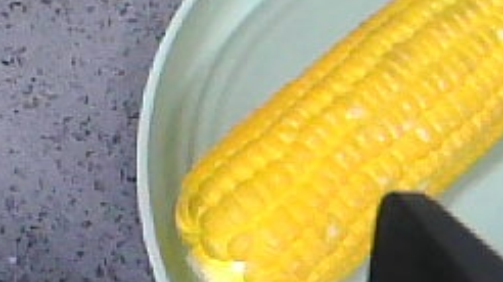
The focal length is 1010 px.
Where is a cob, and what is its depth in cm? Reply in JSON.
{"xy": [405, 103], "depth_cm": 25.8}
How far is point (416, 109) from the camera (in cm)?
25.7
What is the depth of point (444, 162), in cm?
25.8
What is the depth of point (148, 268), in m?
0.290
